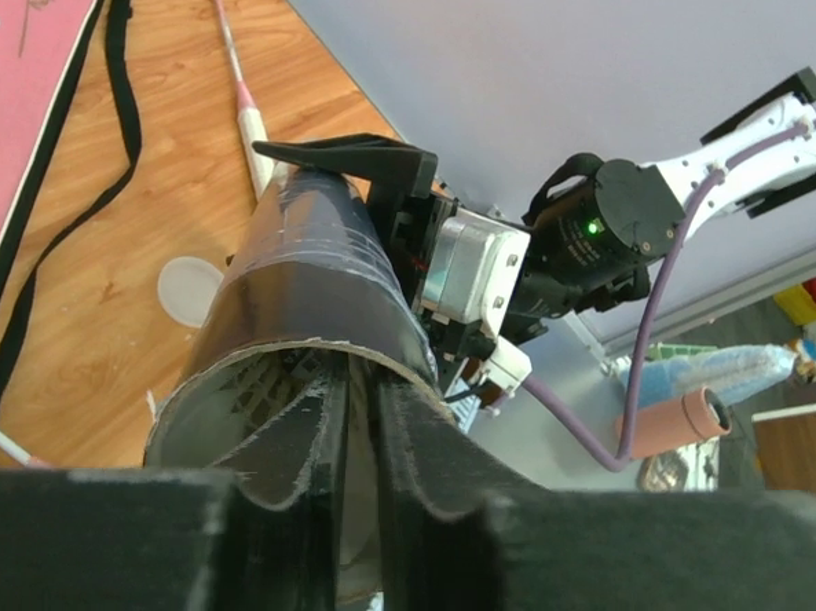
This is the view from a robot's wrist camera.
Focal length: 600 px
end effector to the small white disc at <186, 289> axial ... 9.3 inches
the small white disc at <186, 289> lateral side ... left
